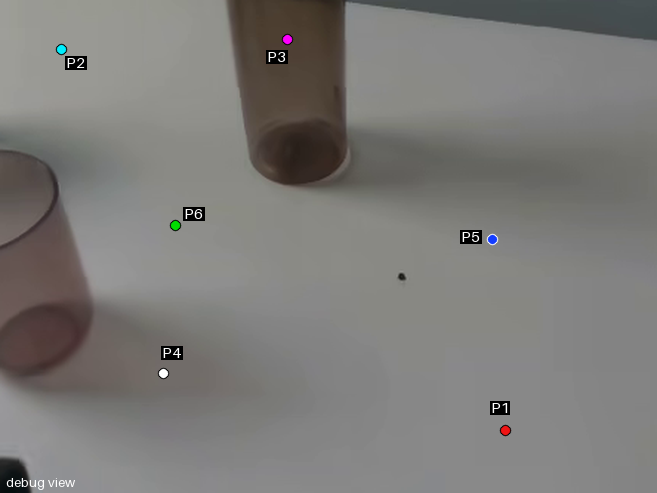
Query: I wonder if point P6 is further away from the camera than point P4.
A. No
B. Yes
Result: B
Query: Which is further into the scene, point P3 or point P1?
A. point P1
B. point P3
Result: B
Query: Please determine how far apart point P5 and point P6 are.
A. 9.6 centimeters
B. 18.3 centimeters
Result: B
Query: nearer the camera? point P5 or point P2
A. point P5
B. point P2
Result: A
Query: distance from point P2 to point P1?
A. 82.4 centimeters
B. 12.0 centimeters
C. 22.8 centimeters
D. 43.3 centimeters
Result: D
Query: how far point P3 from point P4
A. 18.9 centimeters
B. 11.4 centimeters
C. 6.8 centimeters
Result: A
